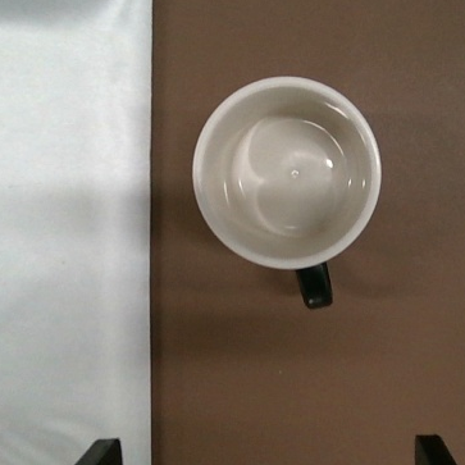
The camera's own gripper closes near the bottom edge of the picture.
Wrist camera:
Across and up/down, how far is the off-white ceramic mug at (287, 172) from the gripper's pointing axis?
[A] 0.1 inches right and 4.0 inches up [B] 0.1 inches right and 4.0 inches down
A
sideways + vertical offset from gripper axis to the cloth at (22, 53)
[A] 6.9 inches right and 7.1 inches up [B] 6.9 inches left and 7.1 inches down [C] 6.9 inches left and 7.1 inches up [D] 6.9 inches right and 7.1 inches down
C
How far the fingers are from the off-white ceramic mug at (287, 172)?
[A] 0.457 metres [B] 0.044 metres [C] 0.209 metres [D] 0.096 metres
C
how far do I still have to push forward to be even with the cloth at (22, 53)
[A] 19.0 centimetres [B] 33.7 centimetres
A
